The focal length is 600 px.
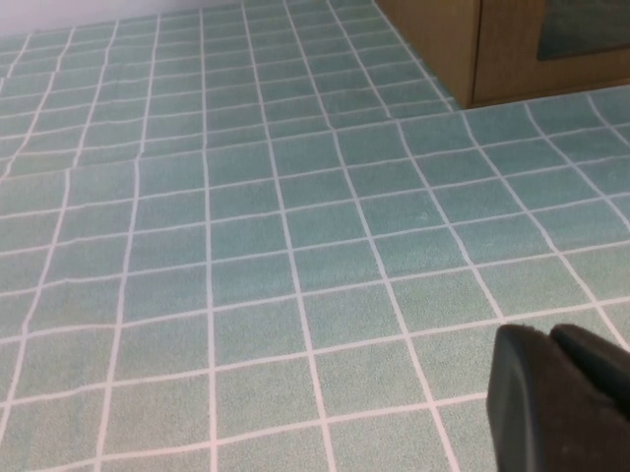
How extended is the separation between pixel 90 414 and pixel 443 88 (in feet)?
1.180

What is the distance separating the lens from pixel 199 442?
0.264 meters

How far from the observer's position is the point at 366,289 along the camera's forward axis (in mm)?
324

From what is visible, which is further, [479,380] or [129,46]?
[129,46]

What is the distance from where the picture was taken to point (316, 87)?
52.6cm

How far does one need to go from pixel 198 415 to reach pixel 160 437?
1.8cm

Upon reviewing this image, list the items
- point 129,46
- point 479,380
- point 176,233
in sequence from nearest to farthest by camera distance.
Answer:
point 479,380 < point 176,233 < point 129,46

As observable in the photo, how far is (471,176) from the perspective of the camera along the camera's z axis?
39.1 centimetres

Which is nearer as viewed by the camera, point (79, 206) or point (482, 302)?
point (482, 302)

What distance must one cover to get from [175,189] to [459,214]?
19.8 centimetres

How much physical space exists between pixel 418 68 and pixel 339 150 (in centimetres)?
14.2

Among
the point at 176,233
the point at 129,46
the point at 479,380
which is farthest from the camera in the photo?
the point at 129,46

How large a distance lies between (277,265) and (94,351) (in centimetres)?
10.8

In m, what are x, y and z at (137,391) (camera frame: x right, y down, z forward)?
(-0.086, 0.072, 0.290)

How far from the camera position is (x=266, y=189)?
0.413m

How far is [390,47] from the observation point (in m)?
0.568

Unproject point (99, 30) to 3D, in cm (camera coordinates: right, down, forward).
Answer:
(-25.8, -25.1, 71.6)

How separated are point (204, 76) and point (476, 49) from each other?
0.870 ft

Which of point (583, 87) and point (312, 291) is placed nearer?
point (312, 291)

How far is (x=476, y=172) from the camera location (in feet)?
1.291

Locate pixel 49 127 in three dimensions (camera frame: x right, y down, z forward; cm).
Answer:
(-23.3, -10.0, 52.7)

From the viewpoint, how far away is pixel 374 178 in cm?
40.5

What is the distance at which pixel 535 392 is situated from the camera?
89 millimetres
